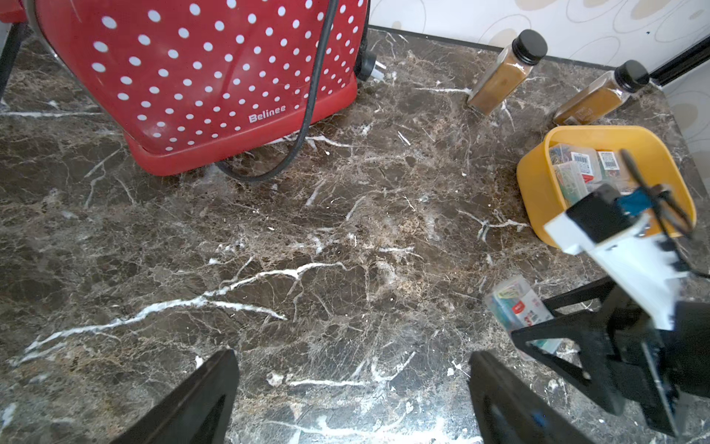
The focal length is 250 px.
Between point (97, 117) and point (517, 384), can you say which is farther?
point (97, 117)

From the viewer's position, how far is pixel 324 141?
1.118ft

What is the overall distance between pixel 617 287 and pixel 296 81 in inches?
13.31

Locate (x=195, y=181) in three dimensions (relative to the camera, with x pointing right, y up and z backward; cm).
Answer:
(-18.4, 4.5, -29.2)

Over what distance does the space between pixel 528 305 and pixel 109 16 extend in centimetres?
39.2

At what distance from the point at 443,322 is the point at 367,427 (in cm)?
13.8

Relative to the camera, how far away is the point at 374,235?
0.321m

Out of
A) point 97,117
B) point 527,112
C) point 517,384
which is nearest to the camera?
point 517,384

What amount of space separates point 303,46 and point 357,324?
0.900 ft

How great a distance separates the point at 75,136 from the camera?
278 millimetres

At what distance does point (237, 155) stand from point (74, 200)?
16.8cm

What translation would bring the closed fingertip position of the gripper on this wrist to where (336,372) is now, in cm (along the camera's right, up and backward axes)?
(-1.7, -10.4, -17.6)

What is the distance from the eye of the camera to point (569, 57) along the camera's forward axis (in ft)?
1.745

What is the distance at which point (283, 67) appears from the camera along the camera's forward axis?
0.768ft

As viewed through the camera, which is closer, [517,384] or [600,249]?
[517,384]

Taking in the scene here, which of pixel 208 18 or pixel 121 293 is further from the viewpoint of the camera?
pixel 121 293

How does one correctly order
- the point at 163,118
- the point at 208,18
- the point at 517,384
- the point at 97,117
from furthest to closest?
the point at 97,117
the point at 163,118
the point at 208,18
the point at 517,384

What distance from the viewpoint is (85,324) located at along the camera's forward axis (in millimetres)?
238

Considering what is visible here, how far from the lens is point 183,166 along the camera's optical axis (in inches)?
10.74

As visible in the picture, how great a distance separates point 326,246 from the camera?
305mm

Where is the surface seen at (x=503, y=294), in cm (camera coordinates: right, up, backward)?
(15.8, -7.1, -25.9)

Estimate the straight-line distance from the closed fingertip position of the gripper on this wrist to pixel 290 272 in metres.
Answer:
0.206

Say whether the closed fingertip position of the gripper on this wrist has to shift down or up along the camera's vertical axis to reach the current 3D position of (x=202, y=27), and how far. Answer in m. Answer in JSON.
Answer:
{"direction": "up", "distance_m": 0.175}

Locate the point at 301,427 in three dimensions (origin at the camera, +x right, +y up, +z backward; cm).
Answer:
(-5.1, -19.6, -25.3)

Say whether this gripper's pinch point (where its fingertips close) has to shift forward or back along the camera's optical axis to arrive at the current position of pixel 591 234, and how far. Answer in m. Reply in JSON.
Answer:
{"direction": "forward", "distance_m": 0.089}

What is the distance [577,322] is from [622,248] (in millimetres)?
59

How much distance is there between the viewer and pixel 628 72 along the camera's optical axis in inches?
13.73
